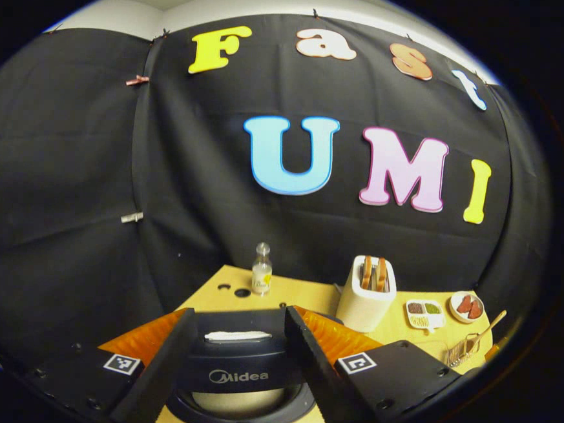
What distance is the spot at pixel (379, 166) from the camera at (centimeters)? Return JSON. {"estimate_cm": 66.1}
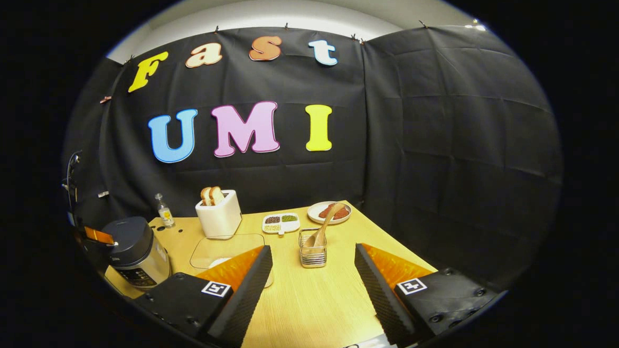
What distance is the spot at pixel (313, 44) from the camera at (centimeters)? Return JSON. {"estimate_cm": 84.7}
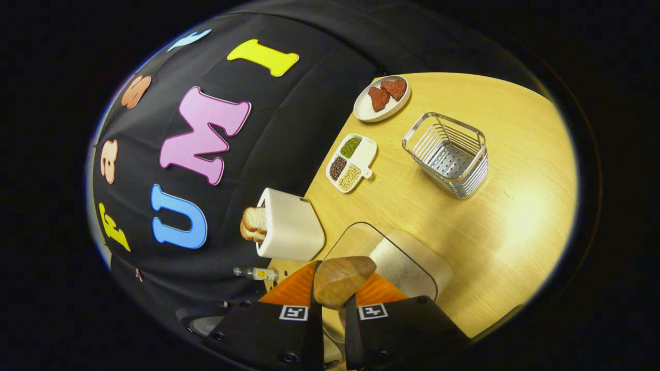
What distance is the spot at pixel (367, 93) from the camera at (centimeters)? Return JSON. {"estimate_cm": 49.4}
